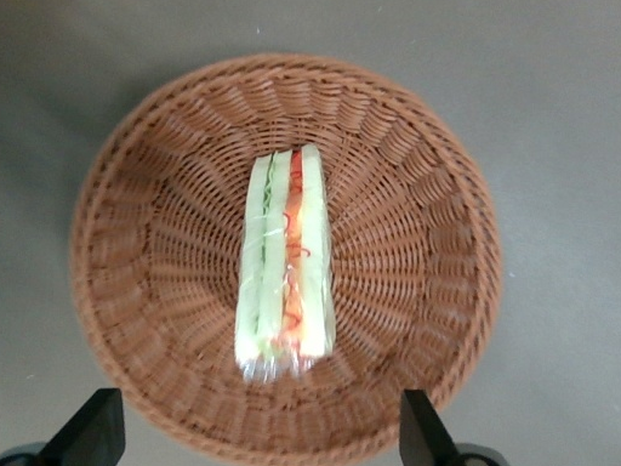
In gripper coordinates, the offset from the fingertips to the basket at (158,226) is 95 mm to the left, 34 mm up and 204 mm forward.
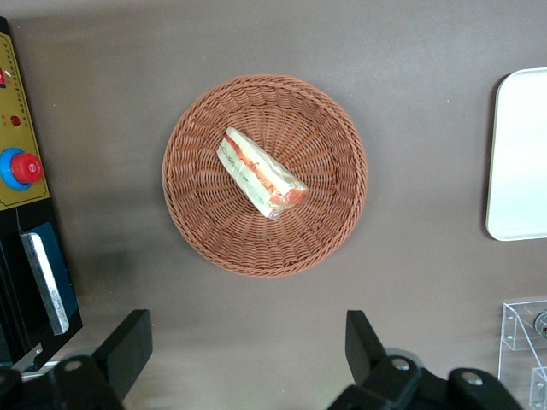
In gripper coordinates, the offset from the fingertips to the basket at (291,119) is 38 mm to the right, 129 mm up and 354 mm forward.
